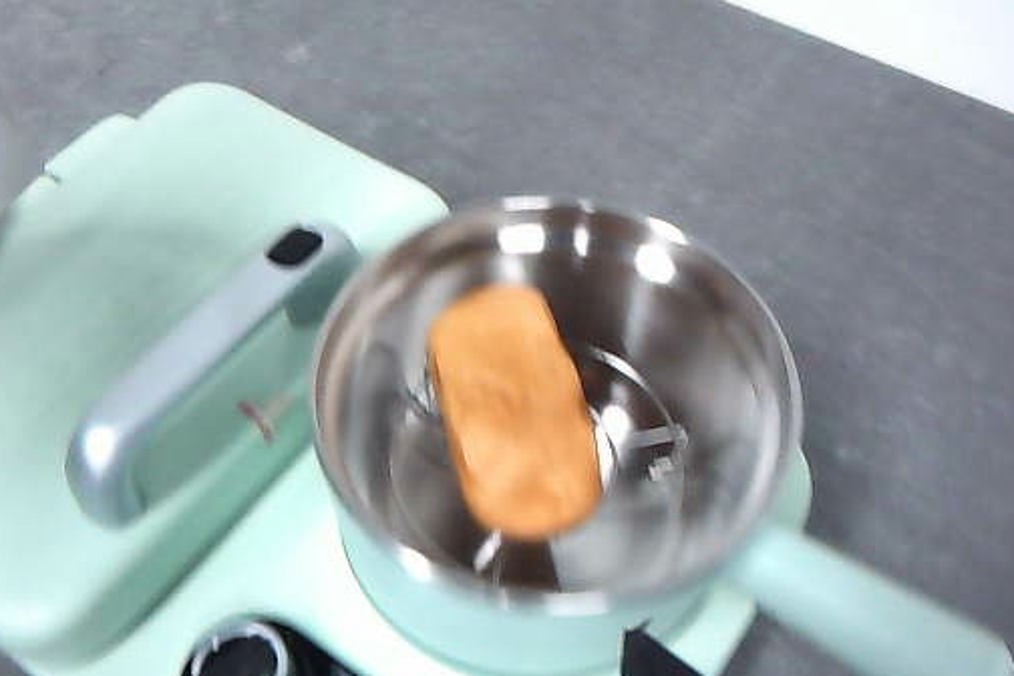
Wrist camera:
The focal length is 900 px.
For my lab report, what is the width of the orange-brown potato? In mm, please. 46mm
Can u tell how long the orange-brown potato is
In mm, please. 89mm
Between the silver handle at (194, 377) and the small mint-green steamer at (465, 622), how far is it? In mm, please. 125mm
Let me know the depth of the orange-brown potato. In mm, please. 288mm
